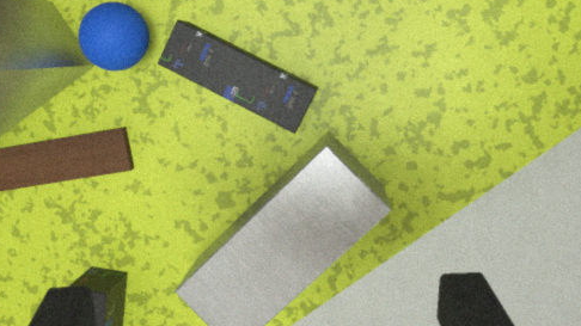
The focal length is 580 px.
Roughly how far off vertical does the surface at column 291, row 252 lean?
90 degrees
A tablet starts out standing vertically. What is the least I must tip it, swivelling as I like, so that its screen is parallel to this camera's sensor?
78 degrees
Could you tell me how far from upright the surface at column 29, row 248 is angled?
90 degrees
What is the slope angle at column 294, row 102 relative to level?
0 degrees
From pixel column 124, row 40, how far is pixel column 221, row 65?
55 millimeters
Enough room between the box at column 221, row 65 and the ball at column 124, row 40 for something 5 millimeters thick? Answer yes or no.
yes
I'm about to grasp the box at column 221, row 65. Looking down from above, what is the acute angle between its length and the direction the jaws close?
28 degrees
